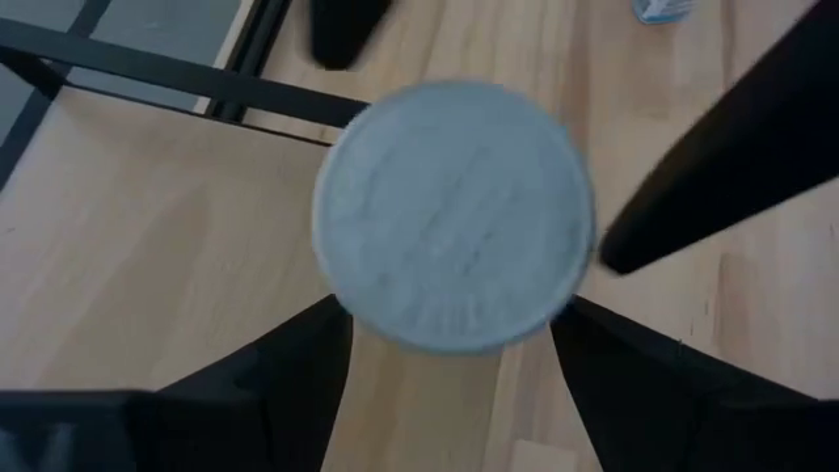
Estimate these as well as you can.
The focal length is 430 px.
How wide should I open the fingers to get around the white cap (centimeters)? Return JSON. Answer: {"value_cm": 4.3}
